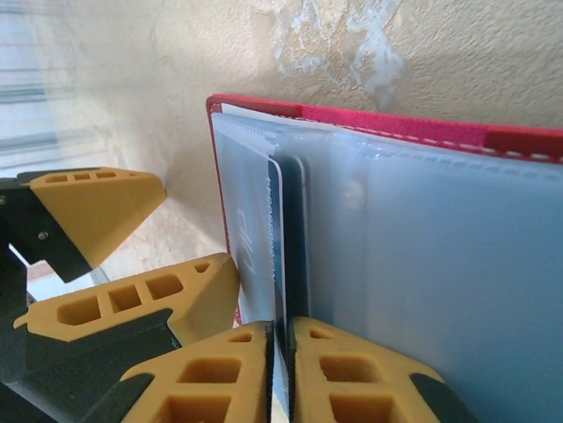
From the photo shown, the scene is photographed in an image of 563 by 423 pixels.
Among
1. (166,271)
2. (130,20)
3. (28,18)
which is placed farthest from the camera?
(28,18)

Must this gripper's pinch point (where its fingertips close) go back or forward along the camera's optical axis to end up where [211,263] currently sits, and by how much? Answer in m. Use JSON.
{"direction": "forward", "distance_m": 0.026}

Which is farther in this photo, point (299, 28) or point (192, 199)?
point (192, 199)

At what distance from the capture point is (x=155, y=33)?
0.16 meters

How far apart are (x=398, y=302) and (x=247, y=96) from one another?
80mm

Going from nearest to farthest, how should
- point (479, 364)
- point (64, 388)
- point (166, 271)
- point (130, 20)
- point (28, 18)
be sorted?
point (479, 364)
point (64, 388)
point (166, 271)
point (130, 20)
point (28, 18)

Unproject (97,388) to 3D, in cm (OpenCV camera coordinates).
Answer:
(-4.6, 4.5, 8.6)

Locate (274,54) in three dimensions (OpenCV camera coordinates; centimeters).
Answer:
(-0.1, -4.5, 10.0)

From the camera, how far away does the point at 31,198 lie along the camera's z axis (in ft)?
0.56

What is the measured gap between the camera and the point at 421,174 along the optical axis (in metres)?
0.06

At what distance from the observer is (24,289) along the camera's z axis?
0.522ft

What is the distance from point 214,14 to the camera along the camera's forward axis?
0.386ft

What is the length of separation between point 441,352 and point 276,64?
8.4 cm

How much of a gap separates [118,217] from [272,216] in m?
0.14

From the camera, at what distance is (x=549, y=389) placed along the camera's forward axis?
0.175 ft

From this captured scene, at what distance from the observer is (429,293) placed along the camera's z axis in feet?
0.21

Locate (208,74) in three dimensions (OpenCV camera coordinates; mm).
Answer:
(-27, -51, 131)

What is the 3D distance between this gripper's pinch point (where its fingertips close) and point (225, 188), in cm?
5.8

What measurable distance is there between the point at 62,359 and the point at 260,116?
82mm

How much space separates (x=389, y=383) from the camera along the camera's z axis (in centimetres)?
6.0

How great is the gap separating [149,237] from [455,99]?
237 millimetres

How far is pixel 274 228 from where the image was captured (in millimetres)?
89

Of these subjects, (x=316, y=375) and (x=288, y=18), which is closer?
(x=316, y=375)

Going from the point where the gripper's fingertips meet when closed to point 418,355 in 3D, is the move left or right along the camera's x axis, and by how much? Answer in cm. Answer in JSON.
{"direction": "right", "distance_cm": 2.8}

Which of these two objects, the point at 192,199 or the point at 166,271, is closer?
the point at 166,271

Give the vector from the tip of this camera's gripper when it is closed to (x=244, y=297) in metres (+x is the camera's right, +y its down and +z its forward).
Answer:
(-0.014, -0.001, 0.038)
